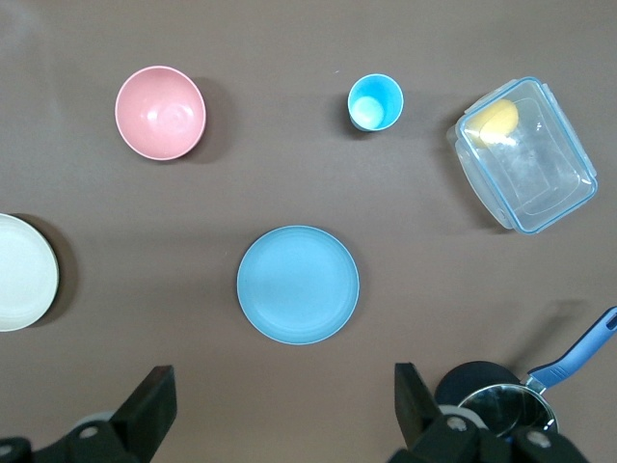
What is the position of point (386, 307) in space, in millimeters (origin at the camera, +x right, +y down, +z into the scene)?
(127, 126, 631)

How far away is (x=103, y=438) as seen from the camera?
0.100 m

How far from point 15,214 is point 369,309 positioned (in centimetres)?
61.3

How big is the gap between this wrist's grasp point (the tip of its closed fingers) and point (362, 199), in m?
0.471

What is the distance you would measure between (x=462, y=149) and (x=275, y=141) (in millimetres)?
285

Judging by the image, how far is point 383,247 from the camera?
2.033ft

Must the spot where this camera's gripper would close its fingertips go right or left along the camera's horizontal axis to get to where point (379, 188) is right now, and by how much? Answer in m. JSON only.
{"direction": "right", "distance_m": 0.122}

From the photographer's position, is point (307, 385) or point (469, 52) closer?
point (469, 52)

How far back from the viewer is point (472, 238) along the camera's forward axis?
24.24 inches

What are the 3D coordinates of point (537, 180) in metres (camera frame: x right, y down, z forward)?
(0.329, -0.076, 0.538)

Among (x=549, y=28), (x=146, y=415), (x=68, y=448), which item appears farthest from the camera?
(x=549, y=28)

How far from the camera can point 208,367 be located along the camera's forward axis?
0.647 meters

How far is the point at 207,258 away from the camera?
0.625 meters

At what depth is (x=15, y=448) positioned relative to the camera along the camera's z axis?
0.317 feet

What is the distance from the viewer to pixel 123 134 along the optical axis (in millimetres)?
550

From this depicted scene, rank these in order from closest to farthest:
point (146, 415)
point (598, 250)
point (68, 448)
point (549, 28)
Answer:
point (68, 448) < point (146, 415) < point (549, 28) < point (598, 250)

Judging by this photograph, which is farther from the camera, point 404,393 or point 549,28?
point 549,28

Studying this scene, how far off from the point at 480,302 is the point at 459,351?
93 mm

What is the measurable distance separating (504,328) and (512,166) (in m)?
0.280

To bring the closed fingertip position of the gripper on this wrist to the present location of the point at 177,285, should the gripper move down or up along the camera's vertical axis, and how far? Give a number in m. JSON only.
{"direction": "down", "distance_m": 0.030}

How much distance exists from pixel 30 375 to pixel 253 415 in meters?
0.397

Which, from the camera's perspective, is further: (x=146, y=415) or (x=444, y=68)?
(x=444, y=68)

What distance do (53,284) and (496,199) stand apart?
0.711 metres

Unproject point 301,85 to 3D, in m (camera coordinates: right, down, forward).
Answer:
(-0.015, -0.234, 0.589)

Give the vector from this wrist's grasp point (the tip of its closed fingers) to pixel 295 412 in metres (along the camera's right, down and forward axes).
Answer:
(-0.016, 0.257, 0.492)

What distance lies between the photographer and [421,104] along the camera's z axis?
591 mm

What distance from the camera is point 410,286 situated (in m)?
0.627
